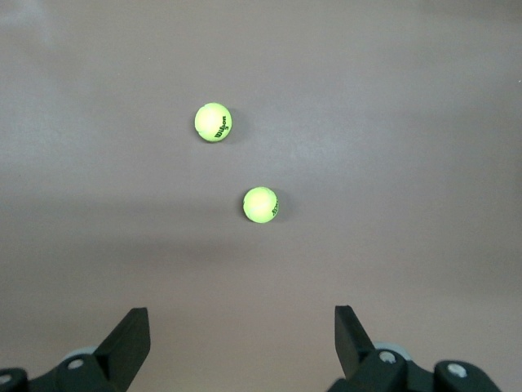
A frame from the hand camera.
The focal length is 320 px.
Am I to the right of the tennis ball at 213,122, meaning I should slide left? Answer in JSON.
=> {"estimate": true}
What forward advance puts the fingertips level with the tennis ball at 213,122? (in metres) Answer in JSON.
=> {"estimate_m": 0.413}
